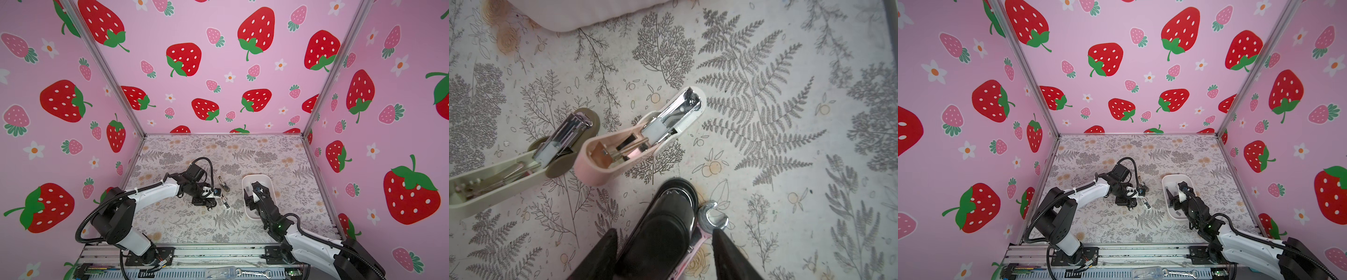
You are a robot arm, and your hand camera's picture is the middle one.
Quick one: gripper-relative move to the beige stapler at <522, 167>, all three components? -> Left 11.6 cm, up 1.7 cm, forward 4.6 cm.
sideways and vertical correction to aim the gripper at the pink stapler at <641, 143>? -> Left 1.8 cm, up 3.7 cm.
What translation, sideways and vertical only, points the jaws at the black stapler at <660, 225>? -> Left 0.3 cm, up 1.9 cm.
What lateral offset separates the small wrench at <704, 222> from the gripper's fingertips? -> Right 3.4 cm.
